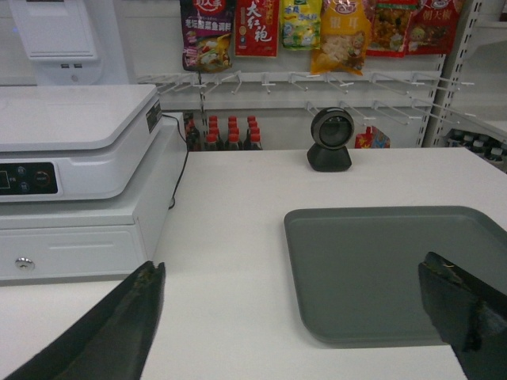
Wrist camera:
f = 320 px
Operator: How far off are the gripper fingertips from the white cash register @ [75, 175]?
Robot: 32.5 cm
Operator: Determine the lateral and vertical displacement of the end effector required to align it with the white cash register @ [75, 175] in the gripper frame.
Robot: left: 20.9 cm and down: 8.7 cm
